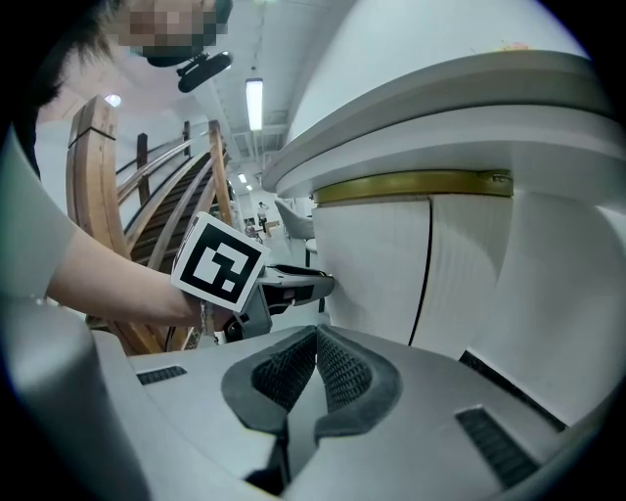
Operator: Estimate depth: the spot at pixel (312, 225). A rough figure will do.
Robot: 0.87 m or so.
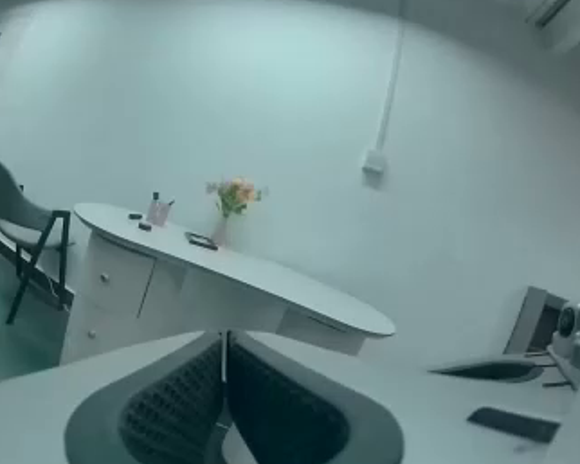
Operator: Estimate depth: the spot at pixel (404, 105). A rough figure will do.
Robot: 1.28 m or so.
